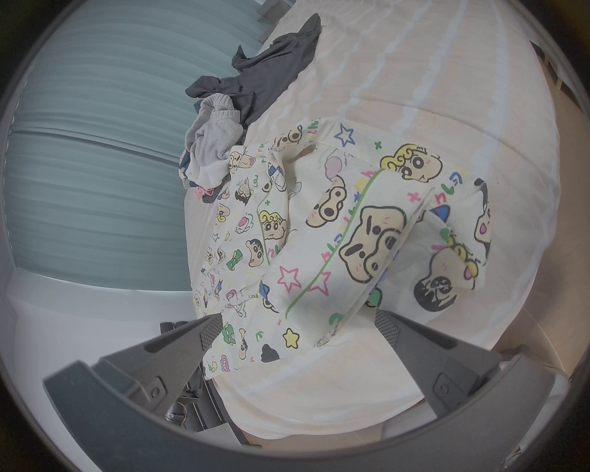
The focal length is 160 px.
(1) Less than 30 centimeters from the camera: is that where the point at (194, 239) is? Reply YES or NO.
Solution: NO.
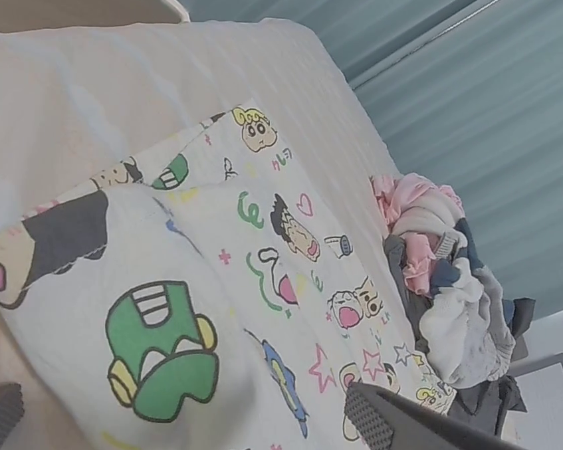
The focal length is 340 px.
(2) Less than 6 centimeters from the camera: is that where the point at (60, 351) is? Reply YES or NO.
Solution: NO.
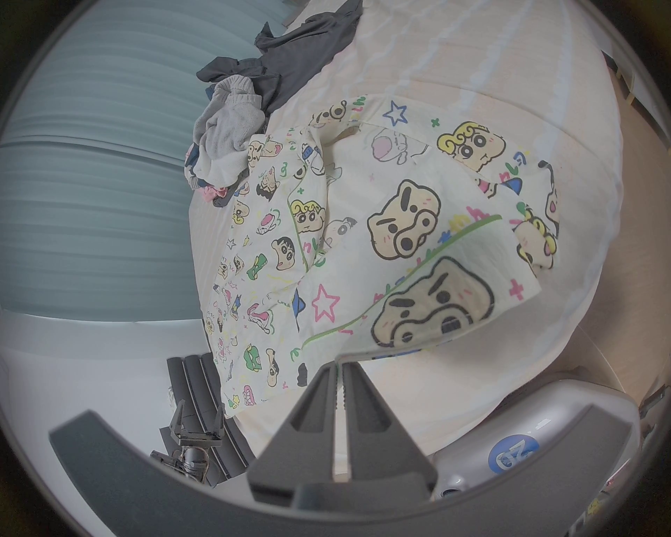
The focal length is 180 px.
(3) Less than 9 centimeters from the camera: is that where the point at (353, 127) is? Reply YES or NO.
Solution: NO.
